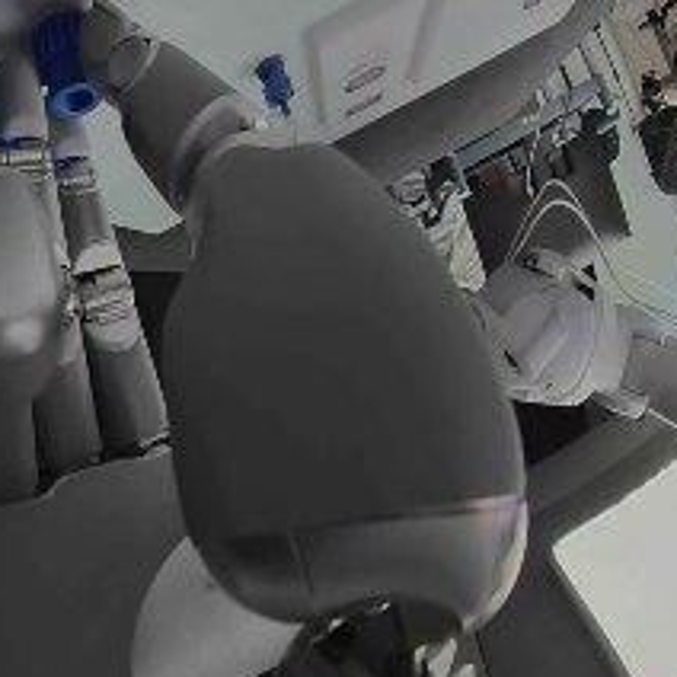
I need to know which is nearer the camera, point [11, 20] or point [244, 55].
Options: point [244, 55] | point [11, 20]
point [11, 20]
Depth ordering question: point [343, 91] in front of point [59, 46] relative to the camera?
Options: Yes | No
No
Can you tell how far point [75, 87] is from the camera?
Options: 14.5 cm | 5.9 cm | 9.3 cm | 3.8 cm
9.3 cm
So how far away from us is point [442, 59] in this picture?
Options: 25.5 cm | 49.3 cm
25.5 cm
Depth estimate for point [330, 27], please.
Options: 29.6 cm | 16.4 cm
16.4 cm
If I drew a straight line from point [330, 27] to point [59, 46], how long would it be?
Options: 8.2 cm | 11.5 cm | 4.1 cm | 5.8 cm
11.5 cm
Please determine how far apart point [244, 55] and point [75, 87] are.
Options: 11.7 cm | 5.7 cm | 4.0 cm | 8.2 cm
8.2 cm
I'm wondering how far point [11, 20] is from point [442, 59].
Options: 83.9 cm | 24.8 cm | 45.6 cm | 13.5 cm
24.8 cm
